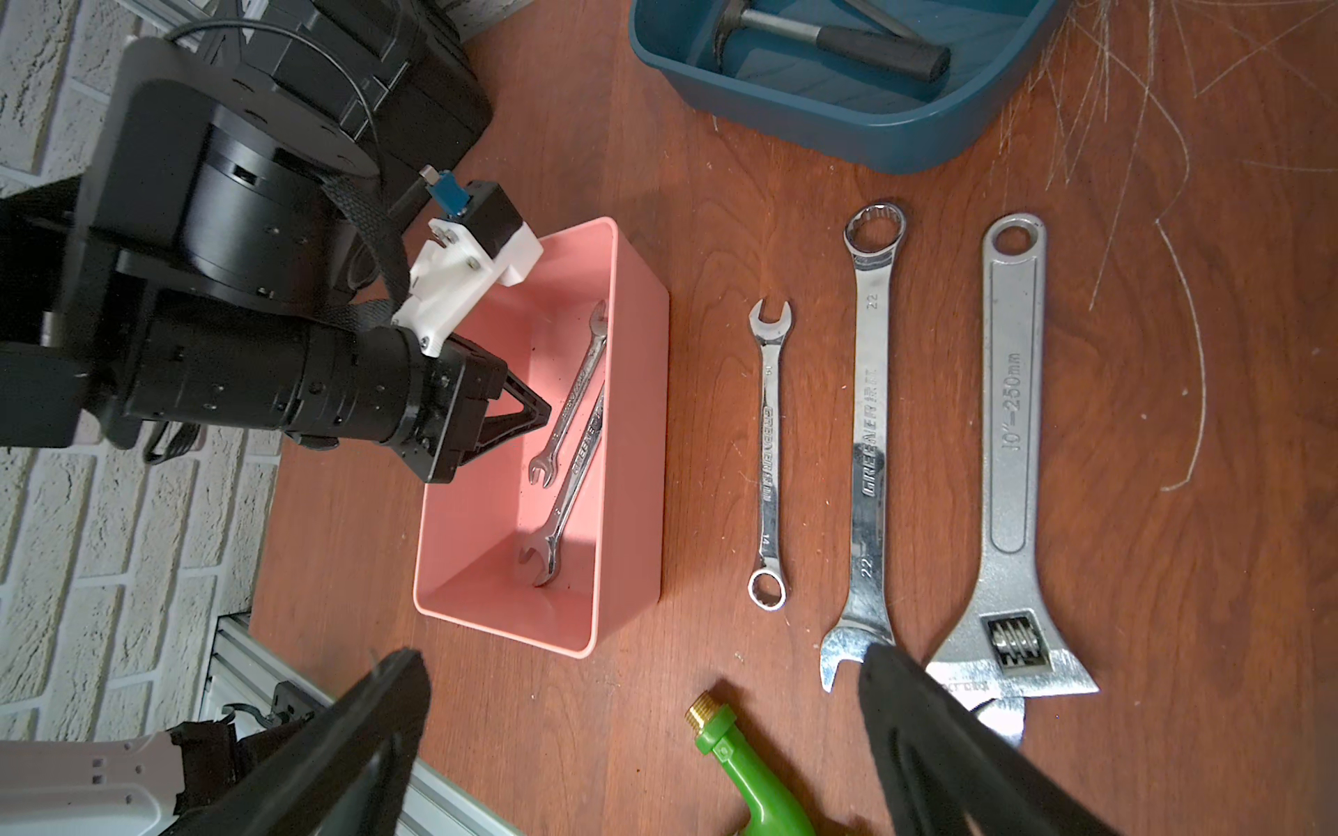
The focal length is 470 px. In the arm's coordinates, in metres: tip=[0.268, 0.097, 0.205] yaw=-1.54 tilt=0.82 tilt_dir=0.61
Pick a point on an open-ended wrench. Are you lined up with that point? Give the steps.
Open-ended wrench: pixel (861, 628)
Going straight down, the gripper lands at: (833, 575)
Gap right in the picture ≈ 0.013 m
Gap up in the picture ≈ -0.024 m
Picture right, in the arm's axes = (cos(yaw), sin(yaw)) = (cos(-1.54), sin(-1.54)) = (0.031, -1.000)
Picture up, in the arm's axes = (-sin(yaw), cos(yaw)) = (1.000, 0.031)
Move = gap right * picture right + gap up * picture up = 0.013 * (0.031, -1.000) + (-0.024) * (1.000, 0.031) = (-0.024, -0.014) m
Goal = tip + move = (0.268, 0.097) + (-0.024, -0.014) = (0.244, 0.083) m
Length of the move = sqrt((-0.024)^2 + (-0.014)^2) = 0.028 m
Lined up (within 0.02 m)? 0.028 >= 0.02, so no
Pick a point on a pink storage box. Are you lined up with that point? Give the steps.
Pink storage box: pixel (532, 320)
Going straight down, the gripper lands at: (833, 575)
Gap right in the picture ≈ -0.235 m
Gap up in the picture ≈ 0.183 m
Picture right, in the arm's axes = (cos(yaw), sin(yaw)) = (cos(-1.54), sin(-1.54)) = (0.031, -1.000)
Picture up, in the arm's axes = (-sin(yaw), cos(yaw)) = (1.000, 0.031)
Move = gap right * picture right + gap up * picture up = -0.235 * (0.031, -1.000) + 0.183 * (1.000, 0.031) = (0.176, 0.241) m
Goal = tip + move = (0.268, 0.097) + (0.176, 0.241) = (0.444, 0.338) m
Length of the move = sqrt(0.176^2 + 0.241^2) = 0.298 m
Lined up (within 0.02 m)? 0.298 >= 0.02, so no
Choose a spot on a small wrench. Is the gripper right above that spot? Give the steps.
Small wrench: pixel (769, 332)
Going straight down, the gripper lands at: (833, 575)
Gap right in the picture ≈ -0.030 m
Gap up in the picture ≈ 0.137 m
Picture right, in the arm's axes = (cos(yaw), sin(yaw)) = (cos(-1.54), sin(-1.54)) = (0.031, -1.000)
Picture up, in the arm's axes = (-sin(yaw), cos(yaw)) = (1.000, 0.031)
Move = gap right * picture right + gap up * picture up = -0.030 * (0.031, -1.000) + 0.137 * (1.000, 0.031) = (0.136, 0.034) m
Goal = tip + move = (0.268, 0.097) + (0.136, 0.034) = (0.404, 0.131) m
Length of the move = sqrt(0.136^2 + 0.034^2) = 0.140 m
Lined up (within 0.02 m)? 0.140 >= 0.02, so no
